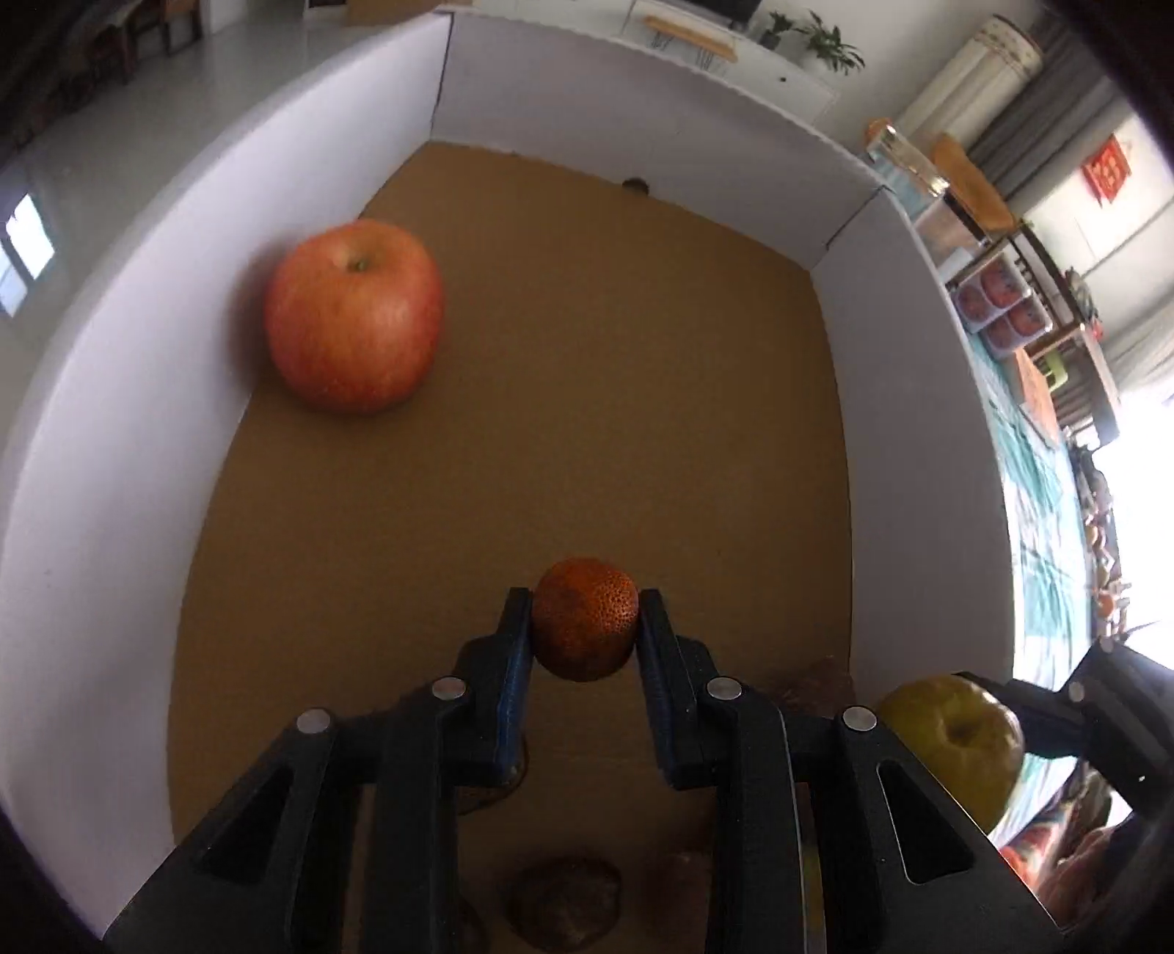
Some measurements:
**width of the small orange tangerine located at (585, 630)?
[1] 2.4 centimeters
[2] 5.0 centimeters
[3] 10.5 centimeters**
1

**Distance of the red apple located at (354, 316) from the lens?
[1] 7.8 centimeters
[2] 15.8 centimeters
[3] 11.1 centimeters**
3

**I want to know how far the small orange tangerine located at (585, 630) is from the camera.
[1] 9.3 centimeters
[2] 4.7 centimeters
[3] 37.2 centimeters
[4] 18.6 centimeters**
1

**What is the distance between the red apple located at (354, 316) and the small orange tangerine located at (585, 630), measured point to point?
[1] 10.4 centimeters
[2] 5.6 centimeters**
1

